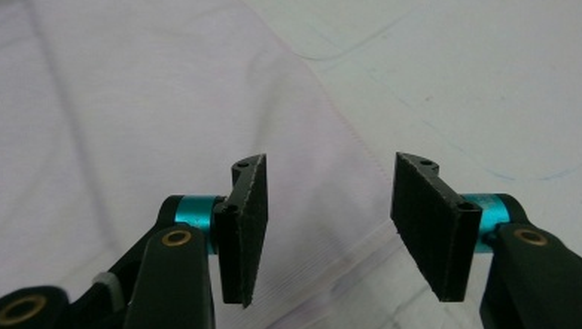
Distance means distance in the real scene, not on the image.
How far would I have to move to get from pixel (453, 198) to pixel (445, 17) in a straight line?
18 centimeters.
Looking at this photo, what's the depth of pixel (218, 191)?
17 centimeters.
Along the viewing direction, how far away is pixel (445, 17)?
21 centimeters.
